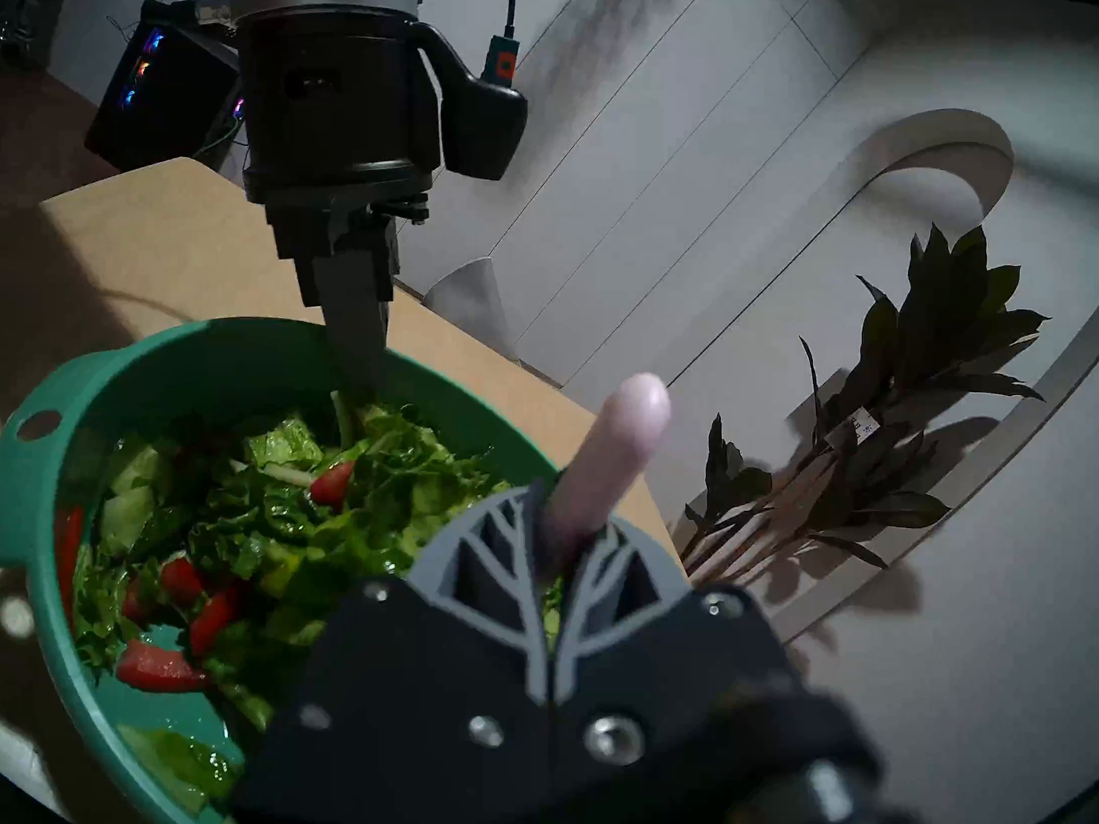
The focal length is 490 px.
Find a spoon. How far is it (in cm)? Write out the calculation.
Location: (615, 455)
Edge pixels: (571, 459), (622, 498)
Apparent span = sqrt((622 - 571)^2 + (498 - 459)^2) = 64 px
True span ≈ 1.3 cm
Depth = focal length * true span / apparent span = 490 * 1.3 / 64 = 10.0 cm
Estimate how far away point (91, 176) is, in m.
1.432
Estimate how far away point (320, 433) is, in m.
0.217
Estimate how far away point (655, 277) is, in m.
2.542
